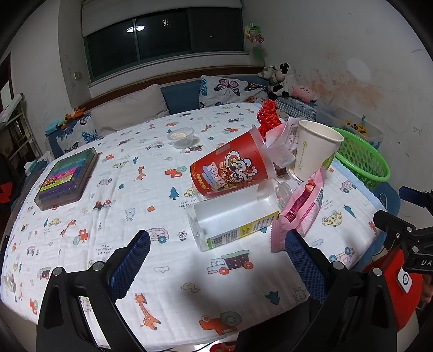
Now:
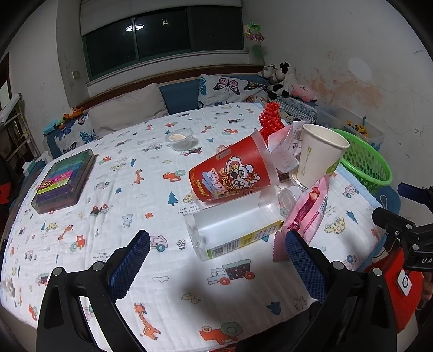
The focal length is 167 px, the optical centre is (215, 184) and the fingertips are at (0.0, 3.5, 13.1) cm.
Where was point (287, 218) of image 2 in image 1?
[283, 208]
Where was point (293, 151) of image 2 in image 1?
[289, 146]
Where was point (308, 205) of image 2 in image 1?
[305, 197]
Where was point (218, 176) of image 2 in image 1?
[218, 170]
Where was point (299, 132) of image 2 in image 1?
[295, 127]
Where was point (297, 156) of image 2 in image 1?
[294, 152]
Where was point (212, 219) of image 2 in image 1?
[212, 211]
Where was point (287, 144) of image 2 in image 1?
[284, 139]
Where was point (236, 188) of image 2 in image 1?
[235, 181]
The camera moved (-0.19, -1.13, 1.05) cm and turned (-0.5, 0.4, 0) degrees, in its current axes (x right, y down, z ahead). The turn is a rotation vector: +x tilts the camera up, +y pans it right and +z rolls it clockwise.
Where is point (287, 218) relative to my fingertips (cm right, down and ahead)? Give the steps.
Match in image 1: (283, 208)
Lens distortion: small
Corrected for the turn = (283, 208) rotated by (0.5, -0.4, 0) degrees = (282, 206)
Parallax in y = 206 − 218 = -12 px
Pixels from centre = 206 − 184 = 22 px
Depth = (focal length × move down − pixels from centre × move ahead) ÷ parallax = (167 × (-1.13) − 22 × 1.05) ÷ (-12) = (-188.71 − 23.1) ÷ (-12) = -211.81 ÷ (-12) = 17.7 cm
Right of the camera ≈ 8.2 cm
Down from the camera ≈ 4.0 cm
Offset = (right, down, depth) − fingertips = (8.2, 4.0, 17.7) − (0.0, 3.5, 13.1) = (8.2, 0.5, 4.6) cm
Would closing now pinch that exact spot? no
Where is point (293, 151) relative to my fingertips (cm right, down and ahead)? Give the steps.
Match in image 1: (289, 146)
Lens distortion: small
Corrected for the turn = (289, 146) rotated by (0.5, -0.4, 0) degrees = (288, 145)
Parallax in y = 145 − 151 = -6 px, too small to triangulate
Estimated depth ≈ 21.9 cm
Right of the camera ≈ 11.2 cm
Down from the camera ≈ -4.7 cm
Offset = (right, down, depth) − fingertips = (11.2, -4.7, 21.9) − (0.0, 3.5, 13.1) = (11.2, -8.2, 8.8) cm
Would closing now pinch that exact spot? no
